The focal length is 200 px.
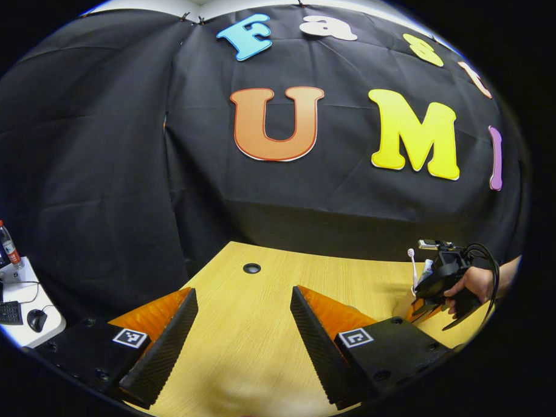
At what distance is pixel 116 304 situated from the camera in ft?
1.513

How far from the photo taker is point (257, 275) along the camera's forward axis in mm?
500

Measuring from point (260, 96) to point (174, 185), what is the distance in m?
0.476

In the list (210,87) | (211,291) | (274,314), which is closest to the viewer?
(274,314)

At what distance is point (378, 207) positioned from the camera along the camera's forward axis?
22.06 inches

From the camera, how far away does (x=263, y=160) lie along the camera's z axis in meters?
0.596

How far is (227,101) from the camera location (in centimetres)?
57.3

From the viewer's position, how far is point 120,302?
0.475 meters

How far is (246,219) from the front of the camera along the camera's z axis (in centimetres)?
65.6

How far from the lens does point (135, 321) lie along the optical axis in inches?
2.68

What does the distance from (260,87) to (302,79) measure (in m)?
0.156

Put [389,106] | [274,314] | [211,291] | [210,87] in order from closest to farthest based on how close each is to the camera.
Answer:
[274,314]
[211,291]
[389,106]
[210,87]

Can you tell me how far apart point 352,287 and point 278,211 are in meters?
0.351

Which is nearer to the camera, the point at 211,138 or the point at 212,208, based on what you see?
the point at 211,138

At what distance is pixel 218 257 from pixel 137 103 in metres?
0.677

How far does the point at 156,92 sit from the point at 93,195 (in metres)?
0.477

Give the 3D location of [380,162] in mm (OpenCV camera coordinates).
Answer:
(330, -161, 533)

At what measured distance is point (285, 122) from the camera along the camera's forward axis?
0.568m

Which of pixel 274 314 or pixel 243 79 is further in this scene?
pixel 243 79

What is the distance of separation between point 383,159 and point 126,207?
850mm

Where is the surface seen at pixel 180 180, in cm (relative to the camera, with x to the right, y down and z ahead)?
(-35.0, -11.6, 62.4)

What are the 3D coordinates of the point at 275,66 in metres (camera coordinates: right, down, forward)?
(0.018, -0.591, 0.526)
